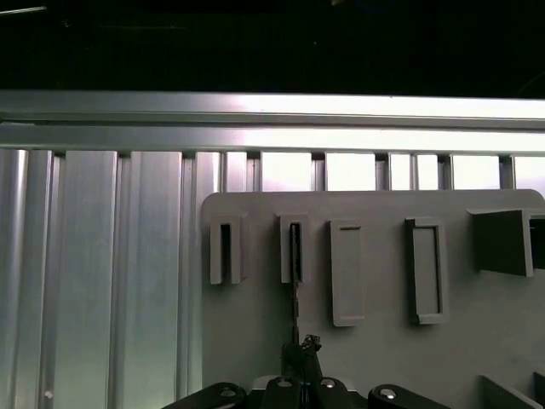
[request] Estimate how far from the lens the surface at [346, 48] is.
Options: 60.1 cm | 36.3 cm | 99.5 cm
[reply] 99.5 cm
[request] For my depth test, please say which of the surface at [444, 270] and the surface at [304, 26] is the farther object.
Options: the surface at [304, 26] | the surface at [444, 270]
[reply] the surface at [304, 26]
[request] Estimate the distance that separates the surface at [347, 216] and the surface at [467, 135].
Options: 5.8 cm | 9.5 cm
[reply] 9.5 cm
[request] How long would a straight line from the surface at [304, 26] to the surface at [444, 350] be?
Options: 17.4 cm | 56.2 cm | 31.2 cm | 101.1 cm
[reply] 101.1 cm
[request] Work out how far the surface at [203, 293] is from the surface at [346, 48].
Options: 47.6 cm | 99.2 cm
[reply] 99.2 cm
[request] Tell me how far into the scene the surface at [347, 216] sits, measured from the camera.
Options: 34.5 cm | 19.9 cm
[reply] 19.9 cm
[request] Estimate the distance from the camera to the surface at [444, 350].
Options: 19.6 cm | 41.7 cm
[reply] 19.6 cm
